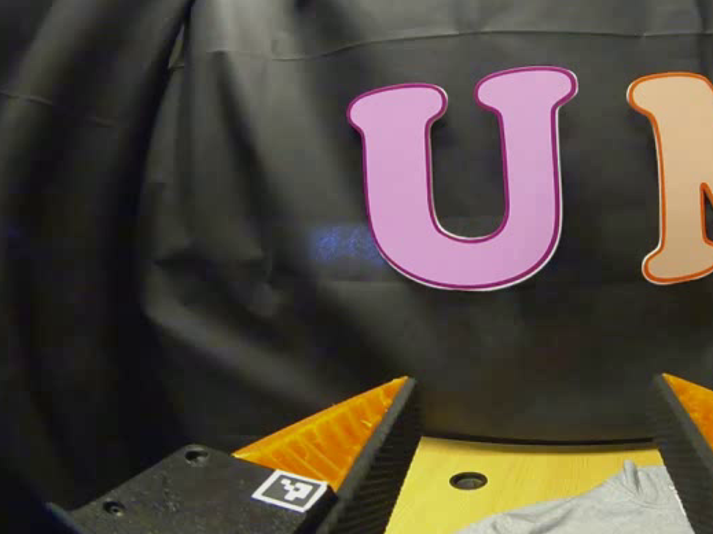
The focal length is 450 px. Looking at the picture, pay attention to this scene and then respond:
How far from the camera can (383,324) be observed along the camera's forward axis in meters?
0.64

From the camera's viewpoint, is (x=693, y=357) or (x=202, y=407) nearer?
(x=693, y=357)

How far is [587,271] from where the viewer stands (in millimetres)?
494

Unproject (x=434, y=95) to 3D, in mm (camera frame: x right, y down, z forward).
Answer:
(95, -259, 543)

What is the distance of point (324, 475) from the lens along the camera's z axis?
101 millimetres

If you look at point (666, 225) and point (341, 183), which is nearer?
point (666, 225)

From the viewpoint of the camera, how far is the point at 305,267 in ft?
2.19

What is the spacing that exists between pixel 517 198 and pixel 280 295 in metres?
0.40

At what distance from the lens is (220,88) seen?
669 mm

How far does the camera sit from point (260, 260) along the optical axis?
69.3cm

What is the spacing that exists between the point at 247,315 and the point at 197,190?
0.23 meters

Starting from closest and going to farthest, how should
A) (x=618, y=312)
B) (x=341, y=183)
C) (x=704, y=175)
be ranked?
(x=704, y=175) < (x=618, y=312) < (x=341, y=183)

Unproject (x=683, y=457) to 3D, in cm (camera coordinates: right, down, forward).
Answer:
(7.7, 6.5, 8.5)

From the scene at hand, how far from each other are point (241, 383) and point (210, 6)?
0.73m

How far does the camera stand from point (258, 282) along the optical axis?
69.9cm

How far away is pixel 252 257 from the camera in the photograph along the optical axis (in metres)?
0.69

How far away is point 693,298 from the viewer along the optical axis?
44.0cm

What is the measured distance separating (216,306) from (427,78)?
20.30 inches

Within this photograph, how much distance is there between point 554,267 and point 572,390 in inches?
8.16

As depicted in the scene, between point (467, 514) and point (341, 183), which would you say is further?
point (341, 183)

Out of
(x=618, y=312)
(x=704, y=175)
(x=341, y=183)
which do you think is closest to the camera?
(x=704, y=175)

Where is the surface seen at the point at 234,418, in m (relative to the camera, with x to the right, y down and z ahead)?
(-0.236, 0.296, 0.714)

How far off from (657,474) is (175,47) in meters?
1.06
